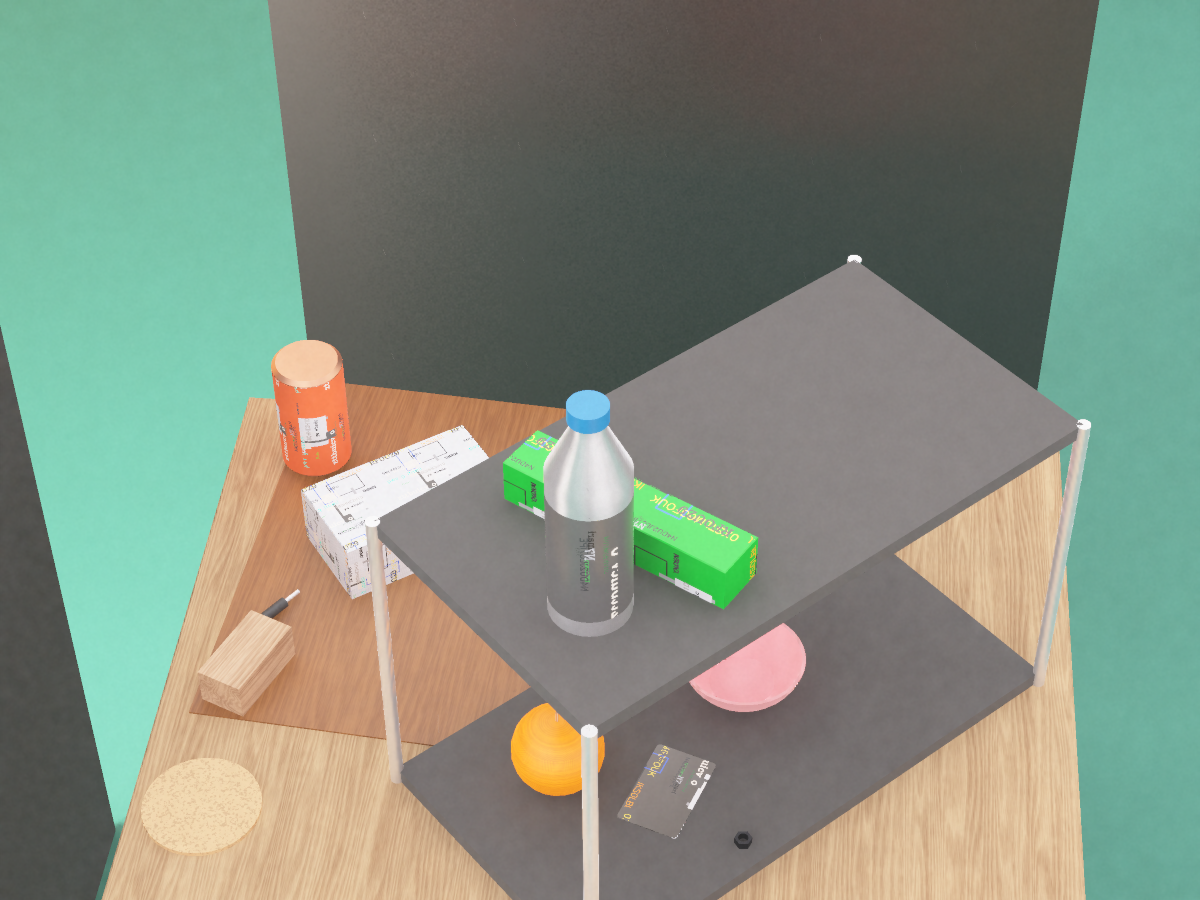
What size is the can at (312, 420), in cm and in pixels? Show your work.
Physical size ≈ 13.2 cm
Edges: (304, 340), (318, 475)
Size in the image = √((318 - 304)² + (475 - 340)²) = 136 px
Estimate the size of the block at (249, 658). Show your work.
Physical size ≈ 9.0 cm
Edges: (213, 702), (280, 622)
Size in the image = √((280 - 213)² + (702 - 622)²) = 104 px
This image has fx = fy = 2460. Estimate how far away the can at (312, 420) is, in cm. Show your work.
Distance = focal length · physical size / size in the image = 2460 · 13.2 / 136 = 238.8 cm
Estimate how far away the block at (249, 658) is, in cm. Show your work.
Distance = focal length · physical size / size in the image = 2460 · 9.0 / 104 = 212.9 cm
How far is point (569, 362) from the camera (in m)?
2.740
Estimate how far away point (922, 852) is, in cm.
201.9
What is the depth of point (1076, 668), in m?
3.137
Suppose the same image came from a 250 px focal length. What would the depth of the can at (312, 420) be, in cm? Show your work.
Distance = focal length · physical size / size in the image = 250 · 13.2 / 136 = 24.3 cm
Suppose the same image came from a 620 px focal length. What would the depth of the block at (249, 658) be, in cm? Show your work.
Distance = focal length · physical size / size in the image = 620 · 9.0 / 104 = 53.7 cm
